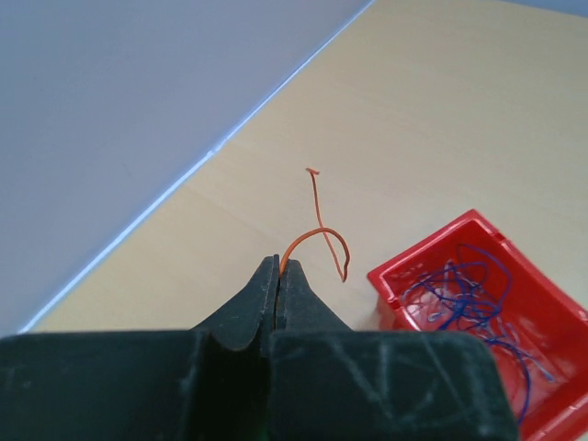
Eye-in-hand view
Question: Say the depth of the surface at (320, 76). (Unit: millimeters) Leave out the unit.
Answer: 570

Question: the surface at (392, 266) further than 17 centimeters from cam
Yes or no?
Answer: Yes.

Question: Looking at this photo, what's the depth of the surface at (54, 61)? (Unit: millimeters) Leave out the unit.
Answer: 308

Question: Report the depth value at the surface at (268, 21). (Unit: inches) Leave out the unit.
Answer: 19.2

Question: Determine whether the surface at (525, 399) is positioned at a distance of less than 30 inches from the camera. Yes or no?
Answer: Yes.

